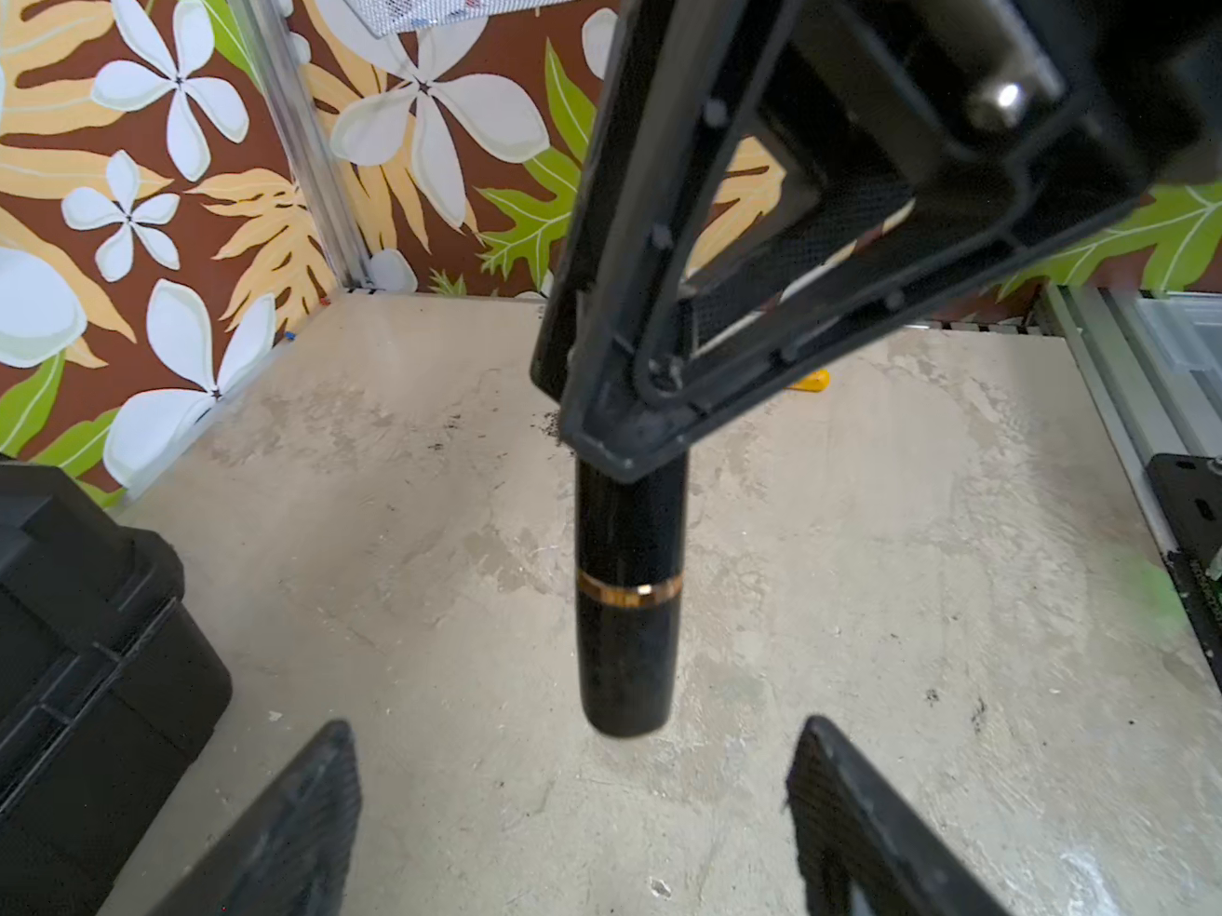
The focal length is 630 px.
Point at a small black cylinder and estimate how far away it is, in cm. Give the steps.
Location: (629, 516)
Edge pixels: (577, 595), (679, 596)
Size in pixels = sqrt((679 - 577)**2 + (596 - 595)**2) = 102 px
Physical size ~ 1.8 cm
Distance = focal length * physical size / size in pixels = 630 * 1.8 / 102 = 11.1 cm
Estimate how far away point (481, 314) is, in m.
0.65
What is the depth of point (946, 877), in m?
0.07
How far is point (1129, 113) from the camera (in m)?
0.07
